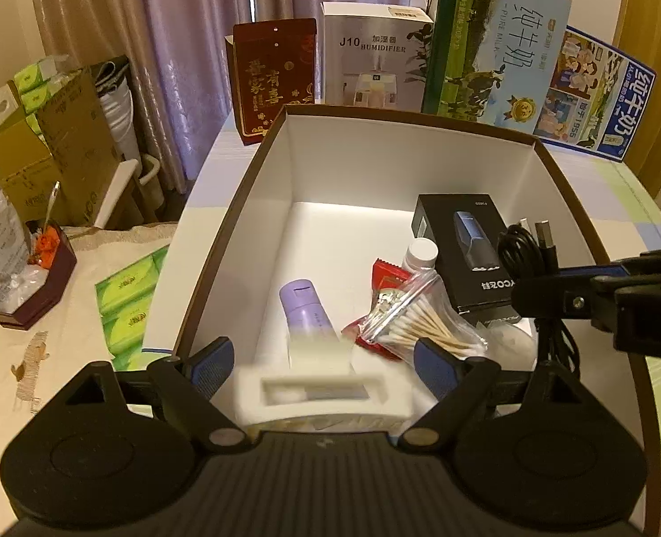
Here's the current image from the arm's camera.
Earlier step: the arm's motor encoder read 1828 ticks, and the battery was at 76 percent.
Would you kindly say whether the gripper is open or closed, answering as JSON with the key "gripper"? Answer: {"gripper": "open"}
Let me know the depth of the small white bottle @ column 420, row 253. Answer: 25.2 cm
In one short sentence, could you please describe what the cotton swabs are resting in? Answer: They are in a large open box with a white interior and a brown rim.
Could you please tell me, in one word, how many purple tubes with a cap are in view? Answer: One
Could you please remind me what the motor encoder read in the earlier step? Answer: 1828 ticks
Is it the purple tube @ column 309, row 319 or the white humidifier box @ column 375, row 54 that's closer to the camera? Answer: the purple tube
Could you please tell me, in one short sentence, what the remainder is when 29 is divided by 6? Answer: The remainder is 5.
